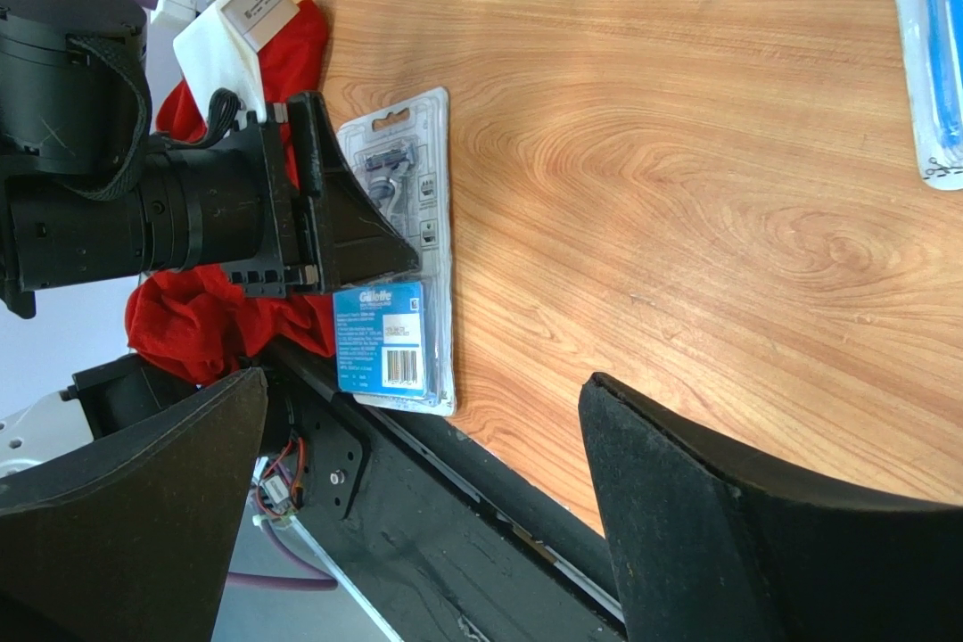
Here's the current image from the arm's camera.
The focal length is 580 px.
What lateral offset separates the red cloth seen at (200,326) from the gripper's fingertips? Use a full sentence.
The TCP must translate sideways to align with the red cloth, by 141 millimeters to the left.
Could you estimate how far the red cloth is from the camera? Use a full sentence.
The estimated depth of the red cloth from the camera is 367 millimeters.
